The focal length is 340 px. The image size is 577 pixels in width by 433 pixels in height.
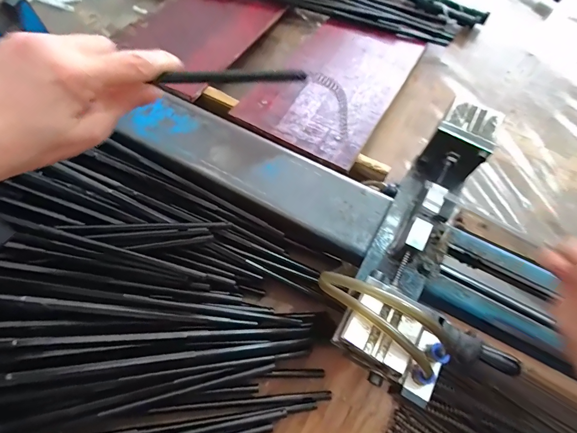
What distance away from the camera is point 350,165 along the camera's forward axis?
407mm

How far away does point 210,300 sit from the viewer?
1.263 ft

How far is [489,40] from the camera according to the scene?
1.993 feet

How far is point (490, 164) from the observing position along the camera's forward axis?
1.661 ft

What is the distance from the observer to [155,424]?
0.350 m

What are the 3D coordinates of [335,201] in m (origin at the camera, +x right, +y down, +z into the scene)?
(0.053, -0.017, 0.387)

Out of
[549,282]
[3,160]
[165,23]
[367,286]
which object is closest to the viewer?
[3,160]

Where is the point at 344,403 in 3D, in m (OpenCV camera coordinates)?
(0.062, 0.207, 0.380)

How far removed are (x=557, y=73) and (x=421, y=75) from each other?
8.94 inches

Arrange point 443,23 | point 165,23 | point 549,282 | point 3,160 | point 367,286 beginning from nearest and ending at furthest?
point 3,160 < point 367,286 < point 549,282 < point 165,23 < point 443,23

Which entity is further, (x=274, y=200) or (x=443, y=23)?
(x=443, y=23)

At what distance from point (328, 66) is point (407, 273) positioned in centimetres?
33.4

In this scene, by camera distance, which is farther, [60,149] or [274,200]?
[274,200]

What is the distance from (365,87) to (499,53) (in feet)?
0.957

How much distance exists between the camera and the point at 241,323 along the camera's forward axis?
382 mm

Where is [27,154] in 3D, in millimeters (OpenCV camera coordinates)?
(-158, -37, 207)

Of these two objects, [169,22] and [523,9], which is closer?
[169,22]

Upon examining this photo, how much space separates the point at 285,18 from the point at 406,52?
0.218 meters

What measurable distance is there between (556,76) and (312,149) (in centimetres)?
46.0

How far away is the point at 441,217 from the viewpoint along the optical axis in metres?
0.370

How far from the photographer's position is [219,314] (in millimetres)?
384

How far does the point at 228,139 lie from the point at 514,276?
34.2cm

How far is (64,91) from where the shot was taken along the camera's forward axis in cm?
20.7
